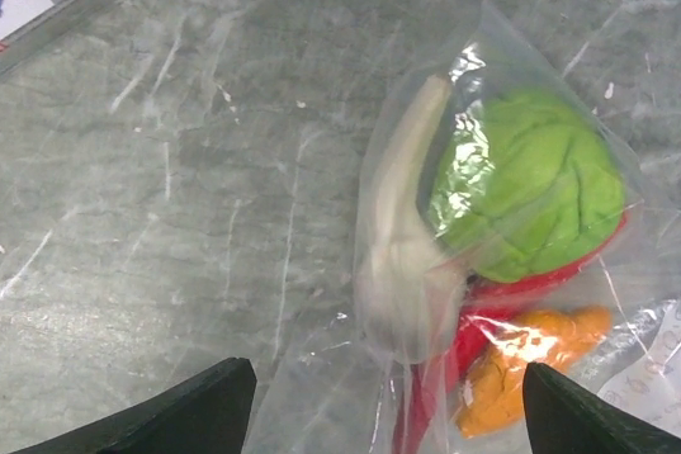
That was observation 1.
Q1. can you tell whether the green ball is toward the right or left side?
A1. Right

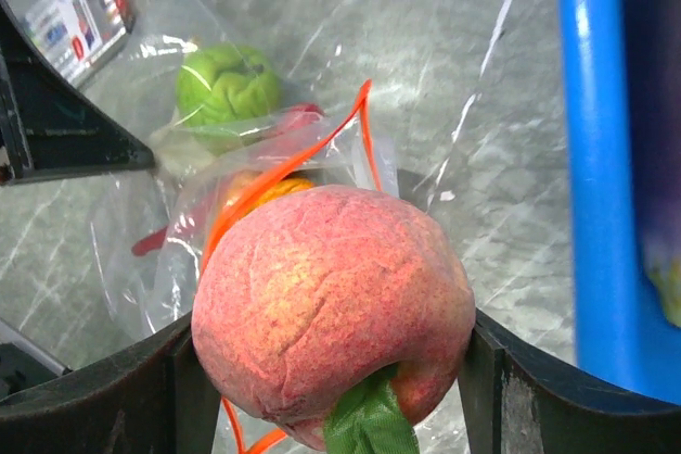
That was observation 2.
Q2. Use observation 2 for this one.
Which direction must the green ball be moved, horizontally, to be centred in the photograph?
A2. Right

